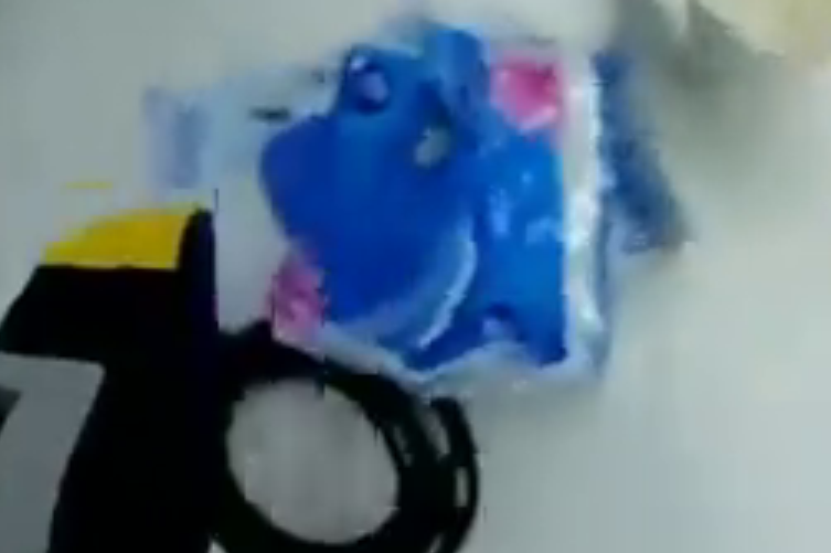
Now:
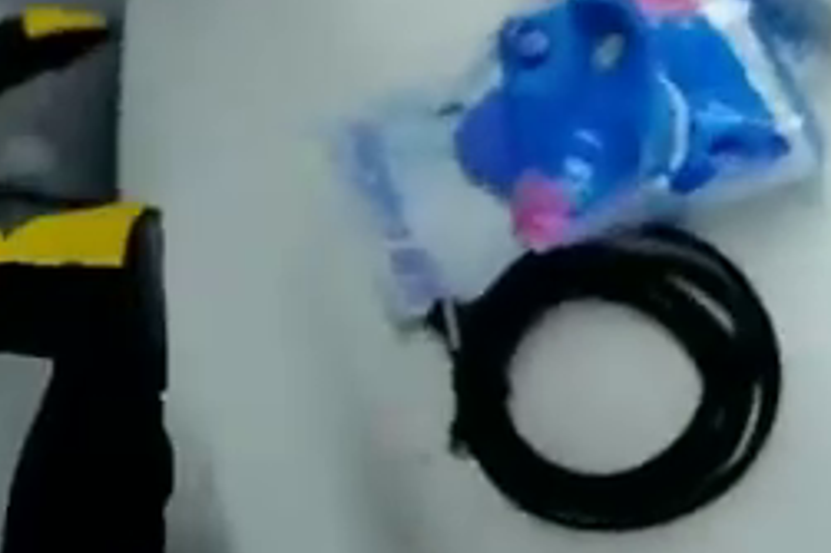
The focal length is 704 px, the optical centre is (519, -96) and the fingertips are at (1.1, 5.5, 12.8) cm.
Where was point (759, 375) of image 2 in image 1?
[444, 526]
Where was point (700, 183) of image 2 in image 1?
[453, 357]
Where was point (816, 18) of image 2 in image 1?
[662, 222]
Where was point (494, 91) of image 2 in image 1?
[319, 117]
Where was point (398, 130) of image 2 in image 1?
[218, 119]
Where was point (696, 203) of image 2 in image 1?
[439, 376]
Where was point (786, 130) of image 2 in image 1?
[573, 328]
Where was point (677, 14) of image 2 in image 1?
[526, 132]
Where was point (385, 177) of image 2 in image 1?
[189, 163]
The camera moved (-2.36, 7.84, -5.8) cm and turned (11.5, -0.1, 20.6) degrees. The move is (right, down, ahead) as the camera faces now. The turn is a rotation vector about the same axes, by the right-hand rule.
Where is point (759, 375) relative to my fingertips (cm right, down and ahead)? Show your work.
Same point in image 1: (444, 526)
Lens distortion: too large to triangulate
Estimated depth ≈ 17.4 cm
Right of the camera ≈ 7.5 cm
Down from the camera ≈ 14.7 cm
From the fingertips = (right, down, depth) − fingertips = (7.5, 14.7, 17.4) − (1.1, 5.5, 12.8) = (6.4, 9.2, 4.6) cm
Would closing now pinch that exact spot? no
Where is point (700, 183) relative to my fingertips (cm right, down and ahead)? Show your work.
Same point in image 1: (453, 357)
Lens distortion: too large to triangulate
Estimated depth ≈ 20.3 cm
Right of the camera ≈ 5.6 cm
Down from the camera ≈ 8.8 cm
From the fingertips = (right, down, depth) − fingertips = (5.6, 8.8, 20.3) − (1.1, 5.5, 12.8) = (4.5, 3.3, 7.5) cm
Would closing now pinch that exact spot? no
